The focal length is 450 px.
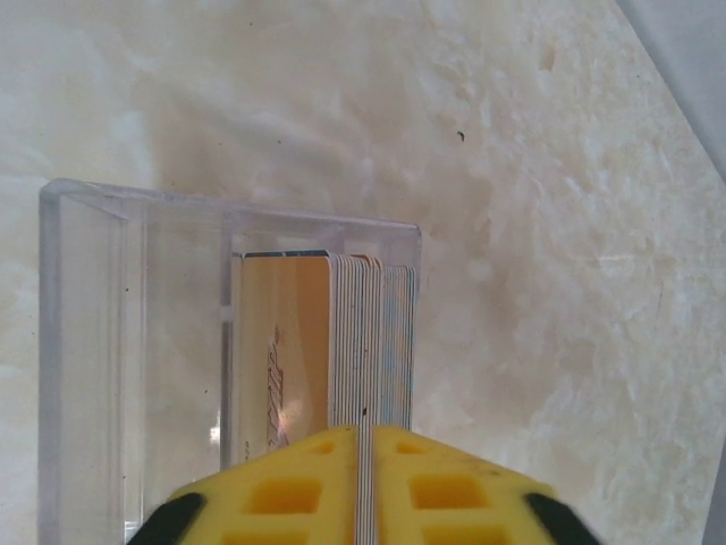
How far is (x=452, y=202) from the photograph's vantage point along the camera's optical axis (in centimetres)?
21.3

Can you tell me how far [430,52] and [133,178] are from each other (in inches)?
5.57

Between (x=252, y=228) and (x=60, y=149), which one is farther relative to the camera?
(x=252, y=228)

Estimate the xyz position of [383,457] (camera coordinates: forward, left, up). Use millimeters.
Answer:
(75, -3, -30)

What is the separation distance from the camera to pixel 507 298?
0.778ft

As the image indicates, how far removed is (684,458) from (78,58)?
18.37 inches

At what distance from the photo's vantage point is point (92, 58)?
0.133 metres

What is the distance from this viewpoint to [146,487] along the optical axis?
0.144 metres

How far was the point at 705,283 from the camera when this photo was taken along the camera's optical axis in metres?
0.372

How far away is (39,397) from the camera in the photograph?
0.420 feet

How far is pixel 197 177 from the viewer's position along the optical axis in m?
0.150

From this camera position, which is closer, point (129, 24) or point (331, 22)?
point (129, 24)

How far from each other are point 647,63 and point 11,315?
0.389 metres

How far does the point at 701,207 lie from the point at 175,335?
1.358ft

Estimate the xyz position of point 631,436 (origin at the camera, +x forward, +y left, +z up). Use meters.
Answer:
(0.312, -0.189, -0.112)

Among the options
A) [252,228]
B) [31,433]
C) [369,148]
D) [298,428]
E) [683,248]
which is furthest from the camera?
[683,248]

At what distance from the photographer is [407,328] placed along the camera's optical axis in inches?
4.27

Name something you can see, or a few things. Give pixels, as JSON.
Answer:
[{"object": "clear tray", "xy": [90, 341]}]
